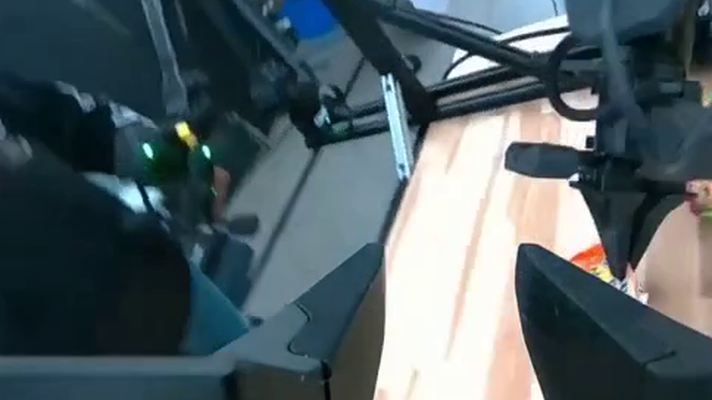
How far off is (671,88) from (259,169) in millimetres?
2869

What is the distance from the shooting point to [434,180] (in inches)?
26.20

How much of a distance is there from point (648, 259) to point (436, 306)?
0.223 meters

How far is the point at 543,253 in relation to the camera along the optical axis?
94 mm

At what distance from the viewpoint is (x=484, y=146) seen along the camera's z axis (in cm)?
64.2

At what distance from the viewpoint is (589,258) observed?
0.445 meters

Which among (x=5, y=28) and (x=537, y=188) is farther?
(x=5, y=28)

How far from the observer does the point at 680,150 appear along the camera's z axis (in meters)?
0.268

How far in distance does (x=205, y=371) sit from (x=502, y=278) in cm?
49.8

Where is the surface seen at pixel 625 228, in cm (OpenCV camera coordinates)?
(19.5, 2.1, 32.6)

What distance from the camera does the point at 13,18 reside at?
241.3cm

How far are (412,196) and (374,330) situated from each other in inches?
23.16

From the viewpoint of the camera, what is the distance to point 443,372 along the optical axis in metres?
0.476

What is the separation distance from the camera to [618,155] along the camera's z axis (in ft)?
1.000

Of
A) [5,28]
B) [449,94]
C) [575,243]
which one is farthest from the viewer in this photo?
[5,28]

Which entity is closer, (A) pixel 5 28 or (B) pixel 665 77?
(B) pixel 665 77

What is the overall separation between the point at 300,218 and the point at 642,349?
92.37 inches

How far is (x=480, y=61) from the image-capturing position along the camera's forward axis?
0.748 meters

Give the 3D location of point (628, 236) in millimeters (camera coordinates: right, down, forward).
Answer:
(199, 27, 328)

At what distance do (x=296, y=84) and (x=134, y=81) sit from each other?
2.290m

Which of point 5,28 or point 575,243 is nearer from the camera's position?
point 575,243

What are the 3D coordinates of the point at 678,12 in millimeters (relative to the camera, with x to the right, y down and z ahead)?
(172, -100, 233)

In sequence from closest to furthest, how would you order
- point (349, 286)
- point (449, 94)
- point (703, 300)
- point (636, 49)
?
point (349, 286)
point (636, 49)
point (703, 300)
point (449, 94)
